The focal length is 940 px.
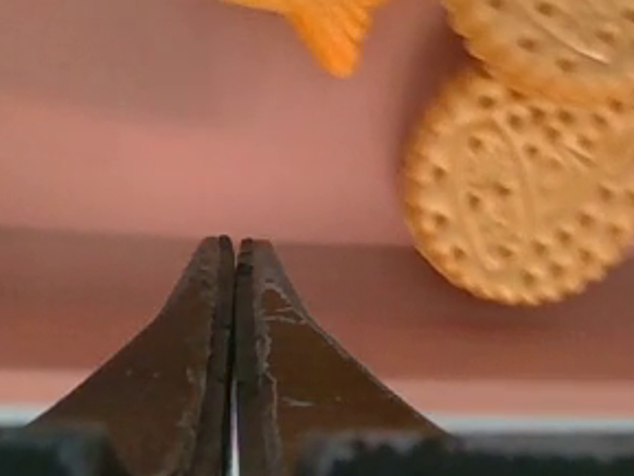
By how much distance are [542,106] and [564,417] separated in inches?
2.41

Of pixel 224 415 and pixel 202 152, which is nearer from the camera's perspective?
pixel 224 415

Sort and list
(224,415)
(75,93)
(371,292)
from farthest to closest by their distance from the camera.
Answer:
1. (371,292)
2. (75,93)
3. (224,415)

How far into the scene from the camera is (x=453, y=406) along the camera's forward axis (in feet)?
0.587

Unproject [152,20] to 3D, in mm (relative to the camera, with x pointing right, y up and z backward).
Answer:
(-30, 39, -164)

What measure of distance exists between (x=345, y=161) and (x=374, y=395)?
9.6 centimetres

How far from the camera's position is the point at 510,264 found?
0.175m

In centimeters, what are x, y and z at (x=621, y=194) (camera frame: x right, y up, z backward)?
(5.6, 0.8, -17.8)

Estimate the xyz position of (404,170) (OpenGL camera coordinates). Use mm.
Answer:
(15, 13, -172)

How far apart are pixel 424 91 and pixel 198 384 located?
102 mm

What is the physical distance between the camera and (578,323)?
19.4 centimetres

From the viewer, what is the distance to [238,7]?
16.7cm

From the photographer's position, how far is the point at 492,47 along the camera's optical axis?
157 mm

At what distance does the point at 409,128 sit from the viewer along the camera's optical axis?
7.05 inches

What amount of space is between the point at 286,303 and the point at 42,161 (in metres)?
0.073

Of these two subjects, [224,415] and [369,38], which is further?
[369,38]

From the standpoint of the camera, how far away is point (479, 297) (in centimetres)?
18.6

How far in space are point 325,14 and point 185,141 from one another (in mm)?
36

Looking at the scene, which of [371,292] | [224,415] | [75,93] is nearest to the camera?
[224,415]

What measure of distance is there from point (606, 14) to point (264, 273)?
0.078 metres

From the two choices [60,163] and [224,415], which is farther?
[60,163]

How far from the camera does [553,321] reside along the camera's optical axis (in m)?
0.193

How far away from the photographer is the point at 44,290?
0.173 metres
